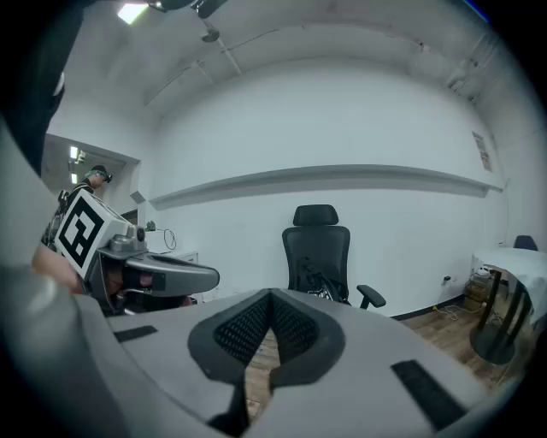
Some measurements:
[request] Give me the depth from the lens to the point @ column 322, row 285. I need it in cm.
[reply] 74.4
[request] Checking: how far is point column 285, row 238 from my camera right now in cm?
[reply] 97.7
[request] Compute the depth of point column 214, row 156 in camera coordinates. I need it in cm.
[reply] 109.5
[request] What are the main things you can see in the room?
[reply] An office chair, a person, a covered table, another gripper with a marker cube, and white walls
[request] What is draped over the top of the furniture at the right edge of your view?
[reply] A white cloth or sheet
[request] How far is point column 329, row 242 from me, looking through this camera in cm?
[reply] 91.4
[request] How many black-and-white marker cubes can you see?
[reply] One
